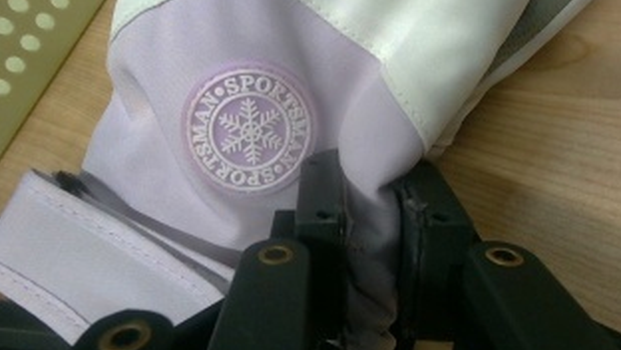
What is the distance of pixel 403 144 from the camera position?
8.7 centimetres

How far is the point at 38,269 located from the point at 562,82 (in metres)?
0.149

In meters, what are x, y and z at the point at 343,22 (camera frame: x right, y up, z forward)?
(0.007, 0.031, 0.087)

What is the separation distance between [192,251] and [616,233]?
0.352ft

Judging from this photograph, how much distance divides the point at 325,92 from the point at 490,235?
6.8 centimetres

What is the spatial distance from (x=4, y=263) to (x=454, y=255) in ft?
0.309

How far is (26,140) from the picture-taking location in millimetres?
254

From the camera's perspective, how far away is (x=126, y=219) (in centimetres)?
9.9

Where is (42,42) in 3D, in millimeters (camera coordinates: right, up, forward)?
(-153, 76, 249)

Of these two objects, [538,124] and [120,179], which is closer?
[120,179]

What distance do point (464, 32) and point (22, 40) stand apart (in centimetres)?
25.2

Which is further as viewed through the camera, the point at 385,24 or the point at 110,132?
the point at 110,132

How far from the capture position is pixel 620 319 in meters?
0.104

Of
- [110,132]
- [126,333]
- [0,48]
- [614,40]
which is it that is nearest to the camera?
[126,333]

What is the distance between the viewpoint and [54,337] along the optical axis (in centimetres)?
9.6

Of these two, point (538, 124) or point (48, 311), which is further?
point (538, 124)

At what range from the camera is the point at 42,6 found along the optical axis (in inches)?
9.55

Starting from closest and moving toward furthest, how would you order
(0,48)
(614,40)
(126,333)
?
1. (126,333)
2. (614,40)
3. (0,48)

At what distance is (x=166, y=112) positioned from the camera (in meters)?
0.093

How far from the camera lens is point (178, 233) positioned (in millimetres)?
100

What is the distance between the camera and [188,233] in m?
0.099

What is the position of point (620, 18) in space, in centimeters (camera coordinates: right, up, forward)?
(9.5, 4.8, 12.9)
